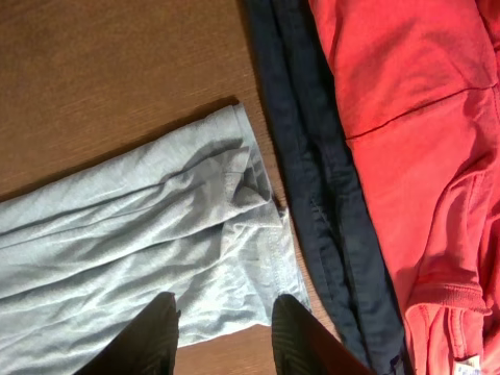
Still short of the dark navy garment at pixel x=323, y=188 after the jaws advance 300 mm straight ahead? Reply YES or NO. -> NO.
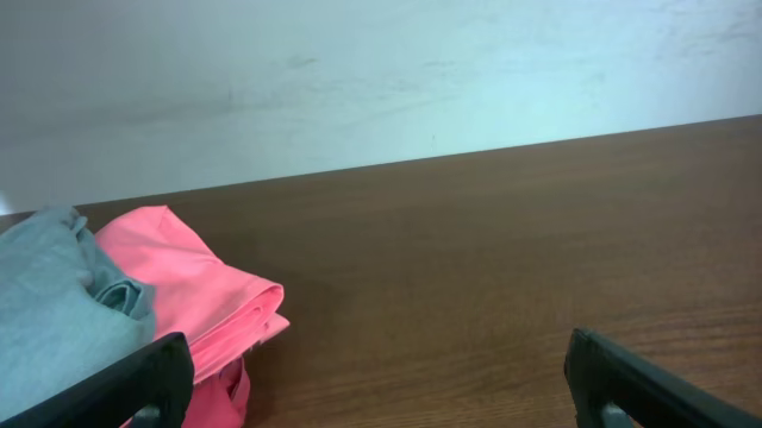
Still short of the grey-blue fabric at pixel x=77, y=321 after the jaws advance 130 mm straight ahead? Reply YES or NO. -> NO.
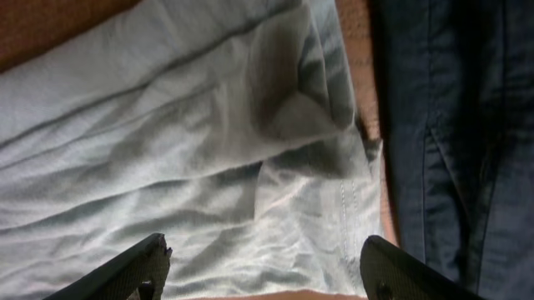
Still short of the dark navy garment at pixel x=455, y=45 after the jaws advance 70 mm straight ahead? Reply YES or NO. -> NO.
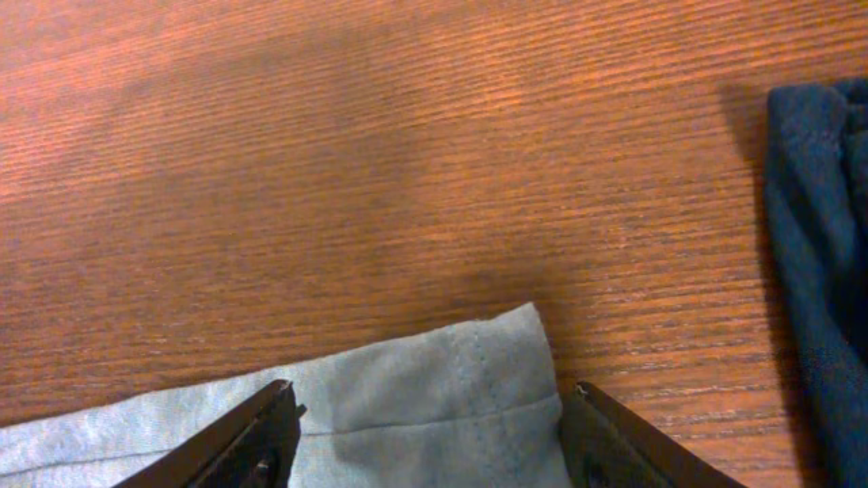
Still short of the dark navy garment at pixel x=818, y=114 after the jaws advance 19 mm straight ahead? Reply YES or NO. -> YES.
